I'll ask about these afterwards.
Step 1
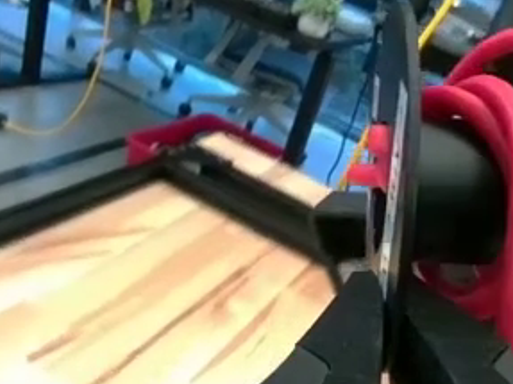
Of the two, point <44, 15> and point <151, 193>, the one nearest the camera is point <151, 193>.
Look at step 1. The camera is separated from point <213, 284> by 49.4 cm.
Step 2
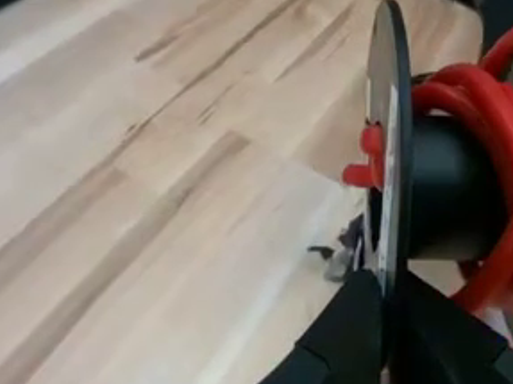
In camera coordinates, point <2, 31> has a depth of 40.7 cm.
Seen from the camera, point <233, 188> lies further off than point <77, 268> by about 4.7 cm.
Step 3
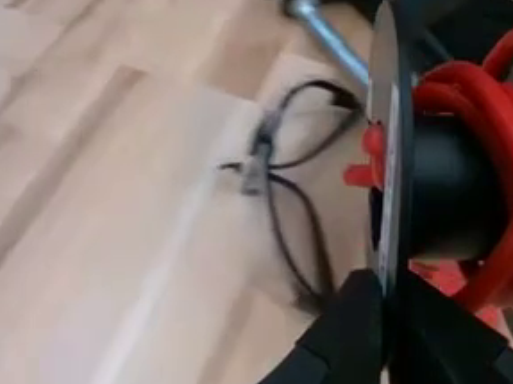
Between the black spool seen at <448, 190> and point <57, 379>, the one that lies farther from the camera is point <57, 379>.
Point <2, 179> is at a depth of 31.4 cm.
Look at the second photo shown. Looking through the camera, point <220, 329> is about 29.4 cm away.
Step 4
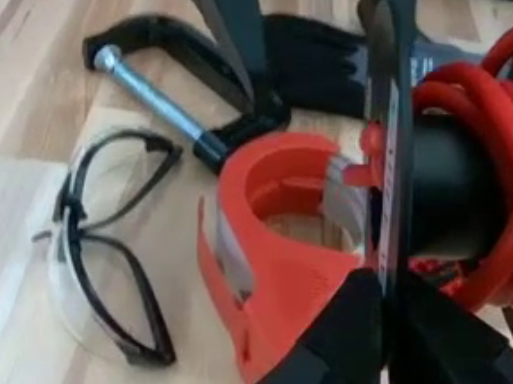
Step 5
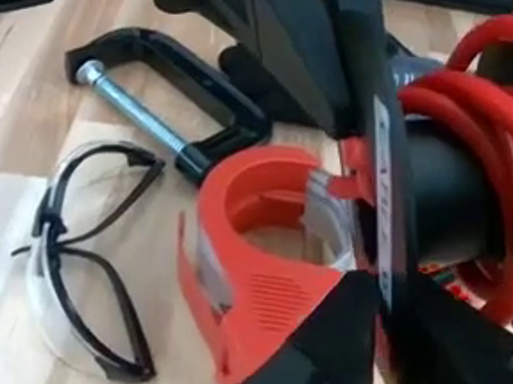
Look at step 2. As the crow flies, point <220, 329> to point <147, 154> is 12.2 cm.
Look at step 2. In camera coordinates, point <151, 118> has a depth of 37.8 cm.
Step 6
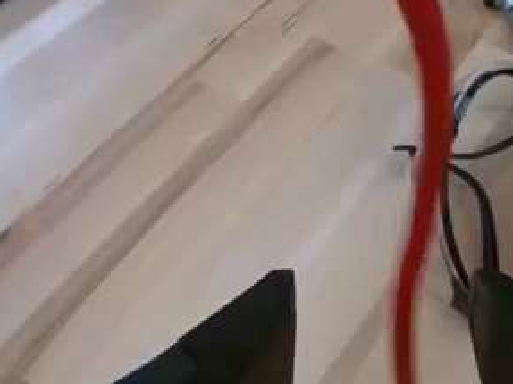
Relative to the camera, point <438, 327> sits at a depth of 24.2 cm.
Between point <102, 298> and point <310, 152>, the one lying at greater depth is point <310, 152>.
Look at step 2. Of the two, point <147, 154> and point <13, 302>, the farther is point <147, 154>.
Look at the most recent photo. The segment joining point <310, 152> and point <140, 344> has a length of 12.7 cm.
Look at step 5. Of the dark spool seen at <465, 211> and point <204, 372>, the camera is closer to the dark spool seen at <465, 211>.
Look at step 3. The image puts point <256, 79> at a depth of 37.1 cm.
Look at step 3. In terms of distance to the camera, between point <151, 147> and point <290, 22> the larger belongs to point <290, 22>.
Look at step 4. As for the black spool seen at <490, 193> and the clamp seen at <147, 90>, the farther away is the clamp.
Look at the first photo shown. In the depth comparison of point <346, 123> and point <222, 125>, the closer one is point <222, 125>.
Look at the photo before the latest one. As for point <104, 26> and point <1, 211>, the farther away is point <104, 26>.
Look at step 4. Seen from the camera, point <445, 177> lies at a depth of 11.1 cm.
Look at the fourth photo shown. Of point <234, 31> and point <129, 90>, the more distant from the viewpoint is point <129, 90>.
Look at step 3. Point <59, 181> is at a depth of 31.6 cm.
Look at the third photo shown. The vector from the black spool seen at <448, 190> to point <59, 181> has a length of 24.9 cm.
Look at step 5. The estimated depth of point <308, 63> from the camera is 11.1 cm.
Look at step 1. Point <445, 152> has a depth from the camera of 11.2 cm.
